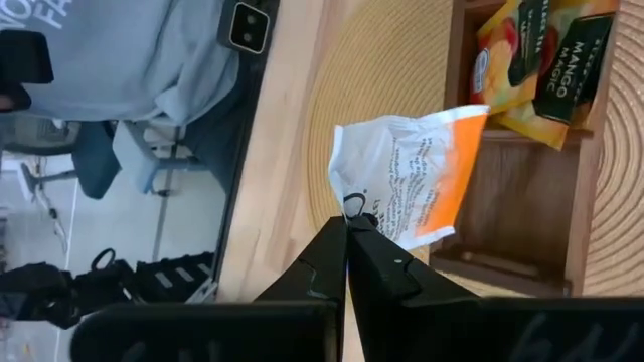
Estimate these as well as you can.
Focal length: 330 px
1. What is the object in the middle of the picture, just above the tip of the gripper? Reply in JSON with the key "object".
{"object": "white and orange sachet"}
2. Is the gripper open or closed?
Closed
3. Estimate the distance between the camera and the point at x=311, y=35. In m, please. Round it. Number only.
0.33
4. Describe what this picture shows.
A black gripper holds a white and orange sachet over a table with round woven mats and a wooden box containing more sachets, while a person in a grey top is partly visible beside the table.
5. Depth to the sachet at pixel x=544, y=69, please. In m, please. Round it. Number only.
0.15
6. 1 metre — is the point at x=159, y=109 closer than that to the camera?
Yes
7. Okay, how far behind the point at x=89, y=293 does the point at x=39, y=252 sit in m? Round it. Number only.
2.95
